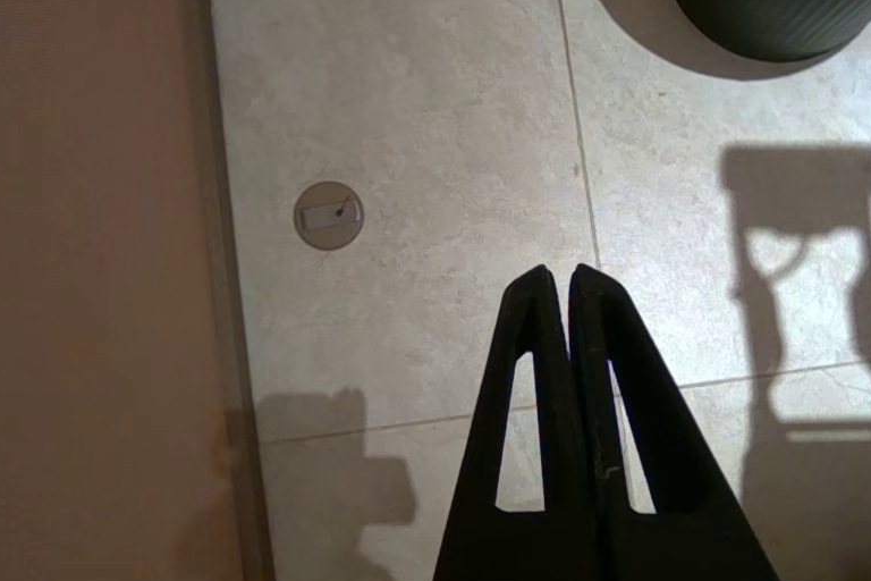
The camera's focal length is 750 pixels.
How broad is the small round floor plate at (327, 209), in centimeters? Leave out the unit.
5.8

